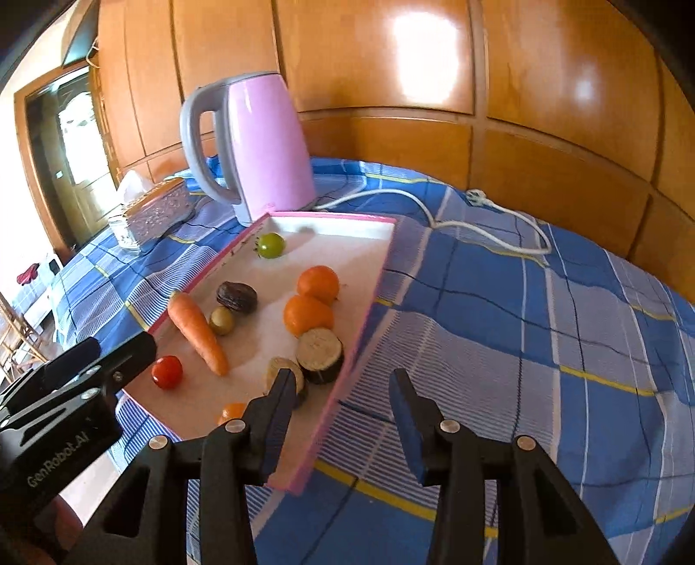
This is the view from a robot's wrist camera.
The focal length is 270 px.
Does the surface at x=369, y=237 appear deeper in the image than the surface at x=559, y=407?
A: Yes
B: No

A

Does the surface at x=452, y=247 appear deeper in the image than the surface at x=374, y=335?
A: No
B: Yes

B

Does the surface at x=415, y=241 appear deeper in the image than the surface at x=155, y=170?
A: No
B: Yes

A

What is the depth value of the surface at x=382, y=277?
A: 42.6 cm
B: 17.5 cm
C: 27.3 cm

C

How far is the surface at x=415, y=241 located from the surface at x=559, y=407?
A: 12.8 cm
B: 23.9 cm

B

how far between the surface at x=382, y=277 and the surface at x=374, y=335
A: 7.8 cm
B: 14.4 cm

A

